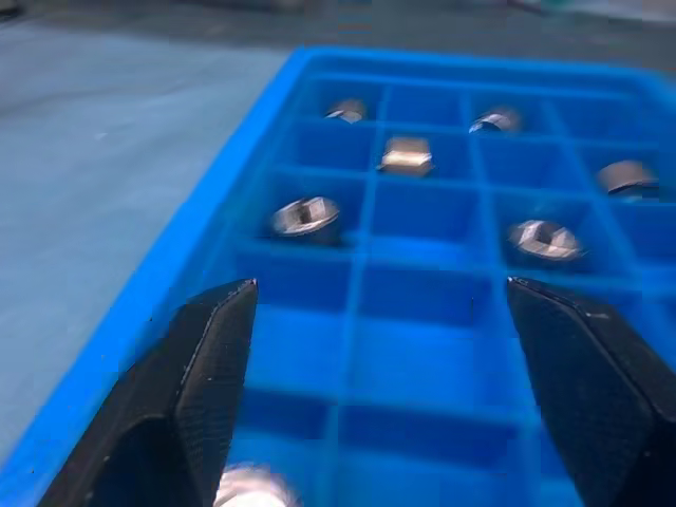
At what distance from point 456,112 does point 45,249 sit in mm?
251

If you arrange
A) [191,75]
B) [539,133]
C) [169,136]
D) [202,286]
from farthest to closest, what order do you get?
[191,75]
[169,136]
[539,133]
[202,286]

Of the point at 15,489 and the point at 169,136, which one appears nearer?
the point at 15,489

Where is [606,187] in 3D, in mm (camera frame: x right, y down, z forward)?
(134, -35, 211)

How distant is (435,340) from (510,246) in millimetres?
54

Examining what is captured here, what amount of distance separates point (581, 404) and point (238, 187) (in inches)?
5.34

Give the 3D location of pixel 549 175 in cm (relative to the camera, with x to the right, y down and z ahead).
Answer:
(11.5, -4.4, 23.1)

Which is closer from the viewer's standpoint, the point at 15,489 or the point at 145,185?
the point at 15,489

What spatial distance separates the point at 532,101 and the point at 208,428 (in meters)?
0.28

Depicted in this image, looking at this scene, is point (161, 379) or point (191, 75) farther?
point (191, 75)

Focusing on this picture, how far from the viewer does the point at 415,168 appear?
216mm

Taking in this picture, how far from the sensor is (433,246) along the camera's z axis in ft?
0.68

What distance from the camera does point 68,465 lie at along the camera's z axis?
0.178ft

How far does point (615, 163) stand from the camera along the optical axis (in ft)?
0.71

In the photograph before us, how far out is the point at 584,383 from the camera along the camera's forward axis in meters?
0.07

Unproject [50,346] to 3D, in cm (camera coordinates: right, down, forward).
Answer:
(-12.1, 3.8, 17.1)

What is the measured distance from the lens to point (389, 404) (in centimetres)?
11.3

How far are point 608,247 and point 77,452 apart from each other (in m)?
0.19

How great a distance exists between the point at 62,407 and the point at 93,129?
0.946 feet

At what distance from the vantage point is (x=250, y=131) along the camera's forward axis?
0.19m

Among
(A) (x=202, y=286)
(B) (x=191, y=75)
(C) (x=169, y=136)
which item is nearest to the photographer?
(A) (x=202, y=286)

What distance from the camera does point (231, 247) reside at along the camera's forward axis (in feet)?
0.53

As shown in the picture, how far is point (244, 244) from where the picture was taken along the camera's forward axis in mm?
163
